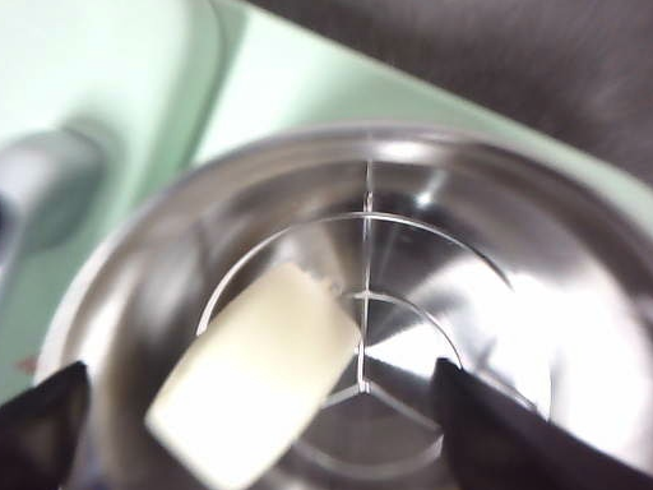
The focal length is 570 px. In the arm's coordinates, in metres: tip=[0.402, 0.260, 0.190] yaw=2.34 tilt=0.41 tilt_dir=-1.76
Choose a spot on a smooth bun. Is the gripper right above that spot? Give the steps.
Smooth bun: pixel (237, 402)
Spot straight below the gripper: (285, 354)
Gap right in the picture ≈ -0.012 m
Gap up in the picture ≈ -0.014 m
Picture right, in the arm's axes = (cos(yaw), sin(yaw)) = (cos(2.34), sin(2.34)) = (-0.696, 0.718)
Picture up, in the arm's axes = (-sin(yaw), cos(yaw)) = (-0.718, -0.696)
Move = gap right · picture right + gap up · picture up = -0.012 · (-0.696, 0.718) + (-0.014) · (-0.718, -0.696) = (0.018, 0.001) m
New position = tip + move = (0.402, 0.260) + (0.018, 0.001) = (0.420, 0.261) m
Distance to move = √(0.018² + 0.001²) = 0.018 m
Lined up (within 0.02 m)? 0.018 < 0.02, so yes
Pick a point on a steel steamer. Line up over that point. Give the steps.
Steel steamer: pixel (441, 294)
Spot straight below the gripper: (285, 354)
Gap right in the picture ≈ 0.040 m
Gap up in the picture ≈ 0.013 m
Picture right, in the arm's axes = (cos(yaw), sin(yaw)) = (cos(2.34), sin(2.34)) = (-0.696, 0.718)
Picture up, in the arm's axes = (-sin(yaw), cos(yaw)) = (-0.718, -0.696)
Move = gap right · picture right + gap up · picture up = 0.040 · (-0.696, 0.718) + 0.013 · (-0.718, -0.696) = (-0.037, 0.020) m
New position = tip + move = (0.402, 0.260) + (-0.037, 0.020) = (0.365, 0.280) m
Distance to move = √((-0.037)² + 0.020²) = 0.042 m
Lined up already (within 0.02 m)? 0.042 ≥ 0.02, so no
